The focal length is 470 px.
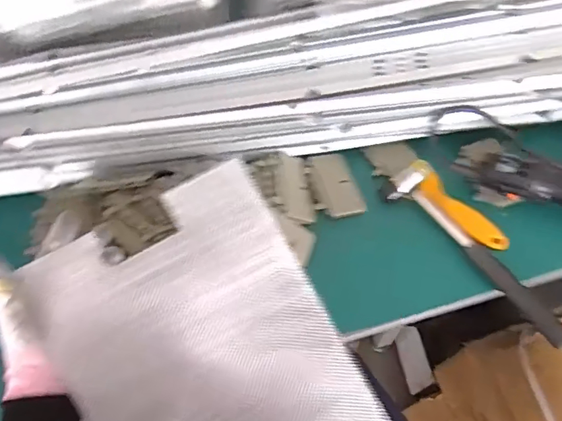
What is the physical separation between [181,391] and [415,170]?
1.165 ft

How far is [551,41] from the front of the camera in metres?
0.580

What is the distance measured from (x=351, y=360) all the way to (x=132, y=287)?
23.4 centimetres

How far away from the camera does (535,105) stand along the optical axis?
0.558 m

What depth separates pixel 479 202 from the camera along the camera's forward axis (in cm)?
55.5

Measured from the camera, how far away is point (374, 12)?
1.909 feet

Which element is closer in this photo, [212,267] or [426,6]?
[212,267]

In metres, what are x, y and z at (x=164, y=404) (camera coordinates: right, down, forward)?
(-0.114, 0.190, 0.440)

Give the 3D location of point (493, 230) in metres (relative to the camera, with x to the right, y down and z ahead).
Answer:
(0.233, 0.025, 0.527)

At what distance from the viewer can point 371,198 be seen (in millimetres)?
553

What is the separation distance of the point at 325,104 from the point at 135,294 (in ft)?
0.955

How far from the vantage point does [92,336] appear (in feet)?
1.421

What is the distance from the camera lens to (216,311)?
46.7 cm

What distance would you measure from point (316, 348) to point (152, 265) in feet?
0.616

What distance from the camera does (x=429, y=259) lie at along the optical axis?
504 millimetres

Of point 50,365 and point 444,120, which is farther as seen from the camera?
point 444,120

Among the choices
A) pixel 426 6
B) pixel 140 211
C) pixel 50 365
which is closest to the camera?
pixel 50 365

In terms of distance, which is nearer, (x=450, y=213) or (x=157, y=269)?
(x=157, y=269)

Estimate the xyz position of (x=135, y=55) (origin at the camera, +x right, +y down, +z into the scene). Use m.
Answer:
(-0.172, -0.180, 0.566)

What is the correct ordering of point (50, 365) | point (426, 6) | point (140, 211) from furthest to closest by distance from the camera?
point (426, 6) > point (140, 211) > point (50, 365)

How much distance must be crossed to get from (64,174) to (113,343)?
0.746ft

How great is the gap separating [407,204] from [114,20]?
41.9cm

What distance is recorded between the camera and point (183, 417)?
1.444ft
